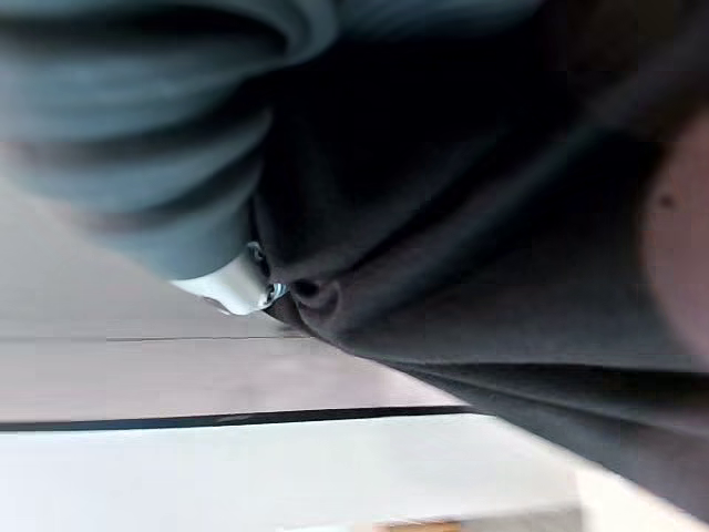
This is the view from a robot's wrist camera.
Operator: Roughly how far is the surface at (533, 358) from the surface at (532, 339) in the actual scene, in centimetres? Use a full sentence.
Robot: A straight line from the surface at (533, 358) to the surface at (532, 339) would be 0.6 centimetres long.
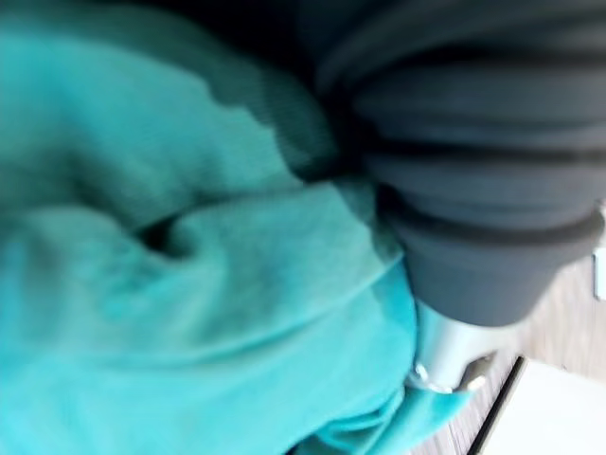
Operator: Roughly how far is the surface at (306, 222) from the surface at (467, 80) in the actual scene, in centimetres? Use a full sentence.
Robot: A straight line from the surface at (306, 222) to the surface at (467, 80) would be 4.7 centimetres long.
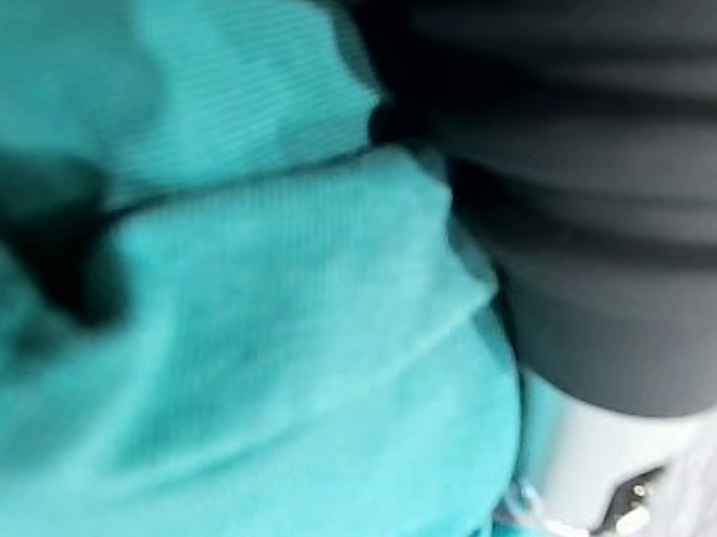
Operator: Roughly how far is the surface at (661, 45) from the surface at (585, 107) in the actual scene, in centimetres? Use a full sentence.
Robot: A straight line from the surface at (661, 45) to the surface at (585, 107) would be 1.1 centimetres long.
